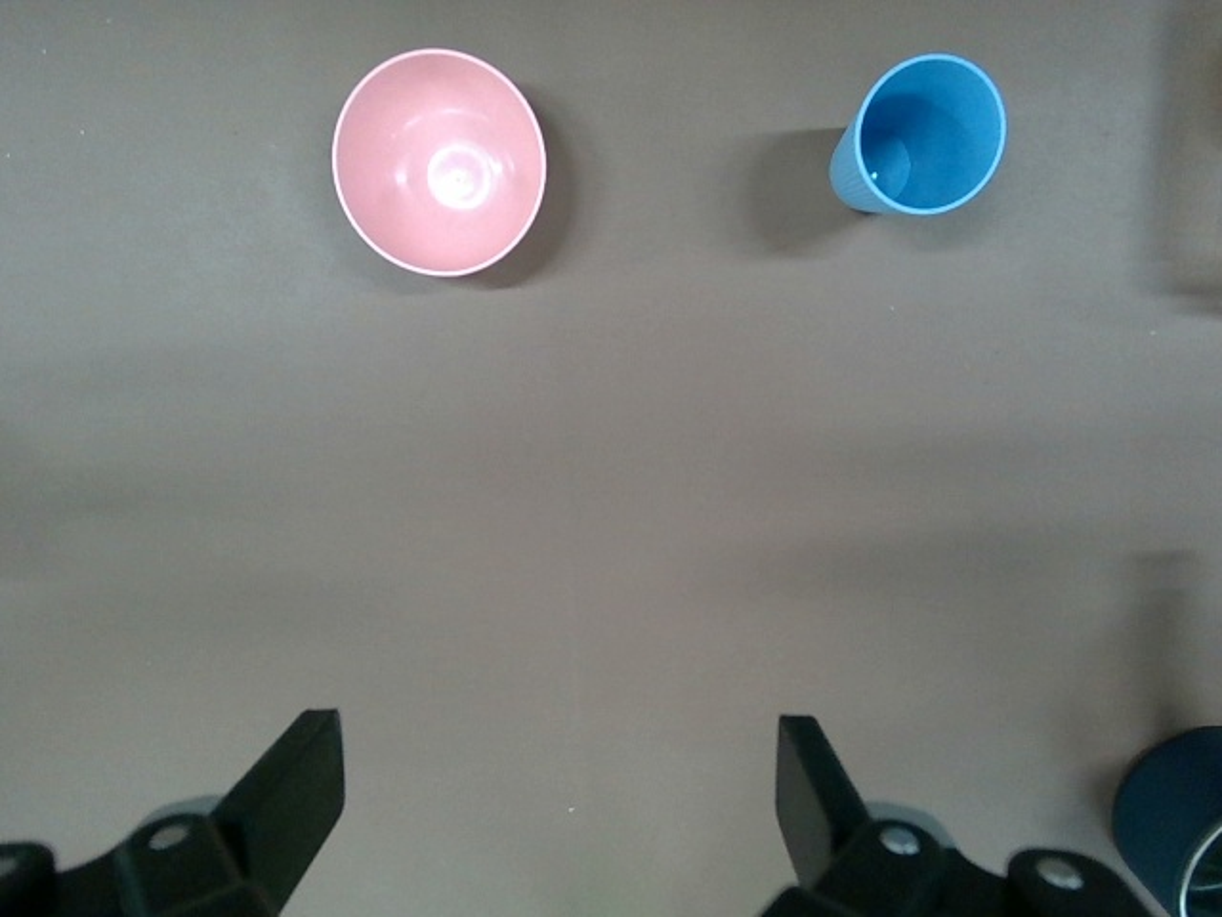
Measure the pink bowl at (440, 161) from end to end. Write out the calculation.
Real size ≈ 13.5 cm
Endpoints: (439, 50), (439, 274)
Size in the image = 274 − 50 = 224 px
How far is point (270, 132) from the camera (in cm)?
51.2
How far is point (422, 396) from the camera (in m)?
0.547
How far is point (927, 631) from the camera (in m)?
0.576
